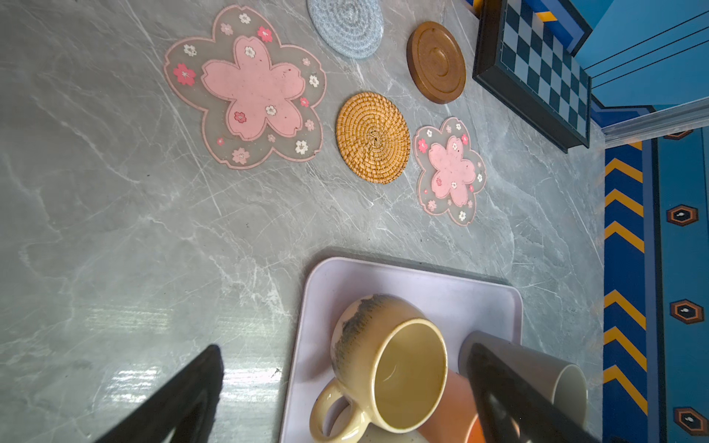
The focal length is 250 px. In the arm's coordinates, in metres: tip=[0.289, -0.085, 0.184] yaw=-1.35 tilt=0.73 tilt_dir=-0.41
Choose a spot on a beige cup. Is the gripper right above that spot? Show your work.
Beige cup: at (387, 368)
Going straight down, the gripper lands at: (266, 289)
Error right in the picture ≈ 0.115 m
Error up in the picture ≈ -0.078 m
Picture right, in the arm's axes = (cos(yaw), sin(yaw)) = (cos(-1.35), sin(-1.35)) = (0.219, -0.976)
Picture up, in the arm's axes = (-sin(yaw), cos(yaw)) = (0.976, 0.219)
Move = error right × picture right + error up × picture up = 0.115 × (0.219, -0.976) + (-0.078) × (0.976, 0.219) = (-0.051, -0.129) m
Target = tip + move = (0.289, -0.085) + (-0.051, -0.129) = (0.238, -0.214) m
Length of the move = √((-0.051)² + (-0.129)²) = 0.139 m
Lined up (within 0.02 m)? 0.139 ≥ 0.02, so no
